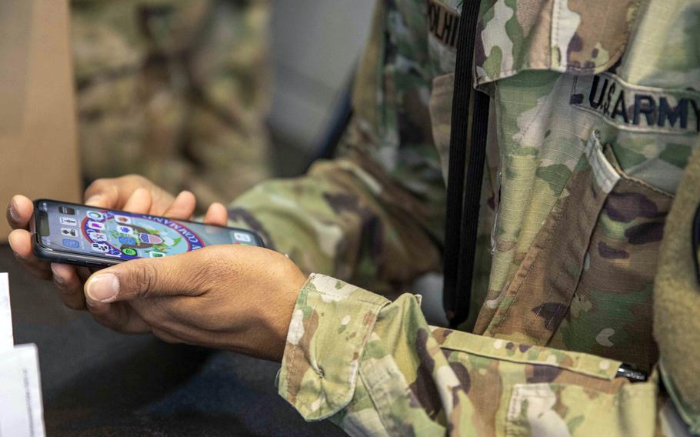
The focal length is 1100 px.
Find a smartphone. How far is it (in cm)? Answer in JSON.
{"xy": [121, 234], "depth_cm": 70.2}
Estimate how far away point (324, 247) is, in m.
0.876
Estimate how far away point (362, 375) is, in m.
0.637
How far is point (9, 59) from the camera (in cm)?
86.4
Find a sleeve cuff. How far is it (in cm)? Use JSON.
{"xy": [325, 345], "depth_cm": 65.0}
